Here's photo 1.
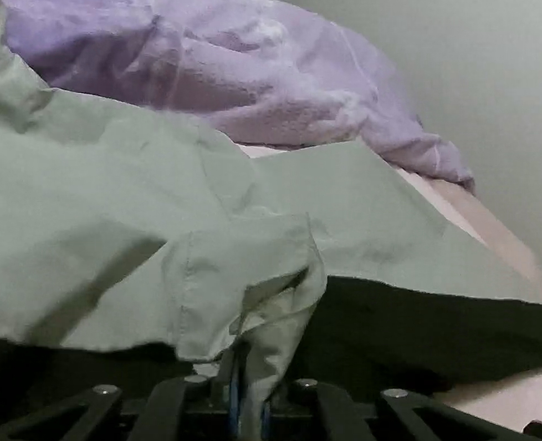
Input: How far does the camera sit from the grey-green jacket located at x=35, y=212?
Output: 14.6 centimetres
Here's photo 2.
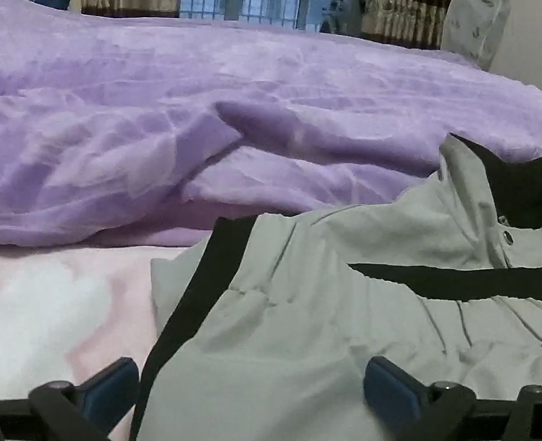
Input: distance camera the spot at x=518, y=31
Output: 174.5 centimetres
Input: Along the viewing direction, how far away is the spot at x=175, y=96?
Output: 38.7 centimetres
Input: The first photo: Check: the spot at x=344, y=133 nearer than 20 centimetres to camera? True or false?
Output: false
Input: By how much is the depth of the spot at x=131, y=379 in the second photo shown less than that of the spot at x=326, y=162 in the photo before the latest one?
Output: 16.4 centimetres
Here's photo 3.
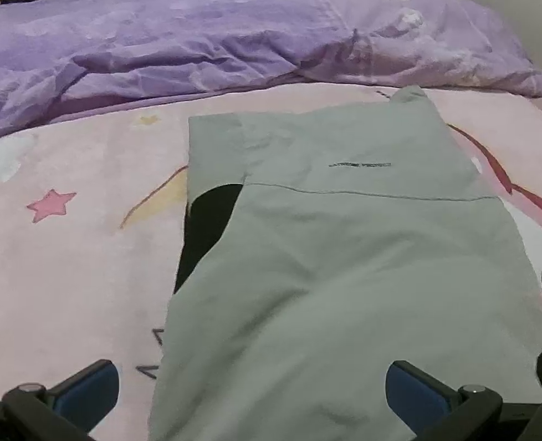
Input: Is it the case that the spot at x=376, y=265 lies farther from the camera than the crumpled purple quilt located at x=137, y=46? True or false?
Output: false
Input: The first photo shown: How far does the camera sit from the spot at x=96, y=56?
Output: 27.0 centimetres
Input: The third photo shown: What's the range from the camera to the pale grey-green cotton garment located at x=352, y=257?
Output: 26.6 centimetres
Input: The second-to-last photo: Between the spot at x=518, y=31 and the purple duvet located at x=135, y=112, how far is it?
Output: 224.1 centimetres
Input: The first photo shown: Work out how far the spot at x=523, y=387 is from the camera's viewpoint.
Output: 23.2 centimetres
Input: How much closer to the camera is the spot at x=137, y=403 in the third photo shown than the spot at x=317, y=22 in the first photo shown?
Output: 43.8 centimetres
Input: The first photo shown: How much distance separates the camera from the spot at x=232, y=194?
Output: 23.6 centimetres
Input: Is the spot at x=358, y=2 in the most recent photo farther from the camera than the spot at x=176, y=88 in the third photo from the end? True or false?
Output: true
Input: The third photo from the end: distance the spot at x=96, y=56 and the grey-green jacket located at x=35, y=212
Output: 17.5 centimetres
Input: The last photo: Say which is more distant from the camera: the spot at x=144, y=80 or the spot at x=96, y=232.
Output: the spot at x=144, y=80
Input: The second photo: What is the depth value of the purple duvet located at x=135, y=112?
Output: 29.4 centimetres
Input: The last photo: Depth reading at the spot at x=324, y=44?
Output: 55.7 centimetres
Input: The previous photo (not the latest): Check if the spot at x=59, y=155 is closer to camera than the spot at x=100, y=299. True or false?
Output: false
